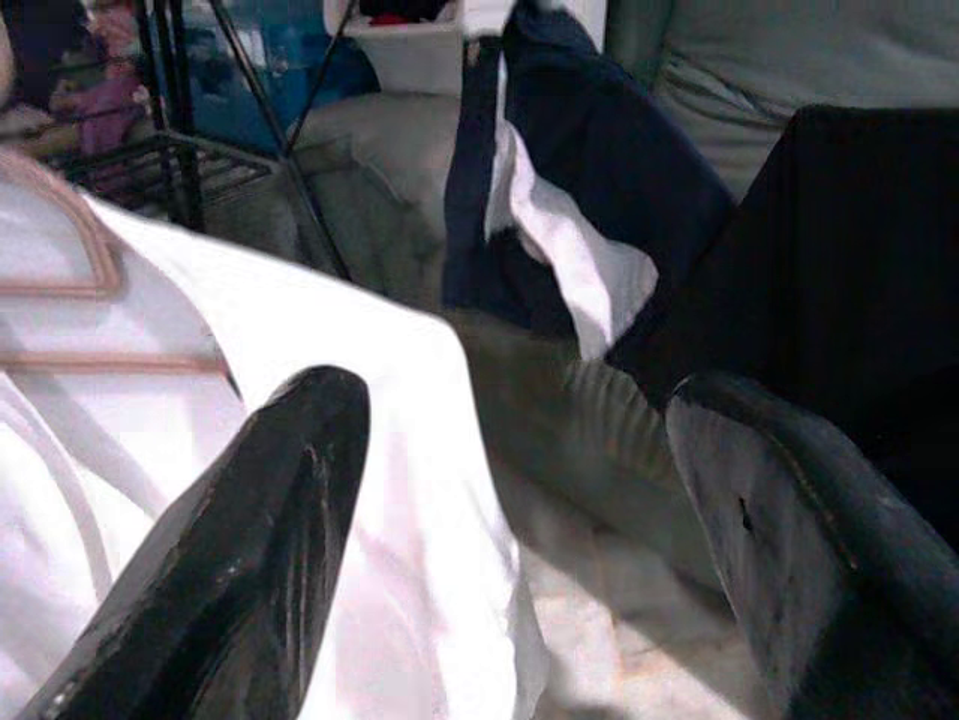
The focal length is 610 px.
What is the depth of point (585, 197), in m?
0.448
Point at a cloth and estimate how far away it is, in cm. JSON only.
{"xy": [585, 206], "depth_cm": 45.2}
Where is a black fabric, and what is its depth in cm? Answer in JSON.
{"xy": [280, 503], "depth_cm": 6.2}
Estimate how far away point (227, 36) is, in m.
0.789
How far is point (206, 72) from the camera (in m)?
0.938
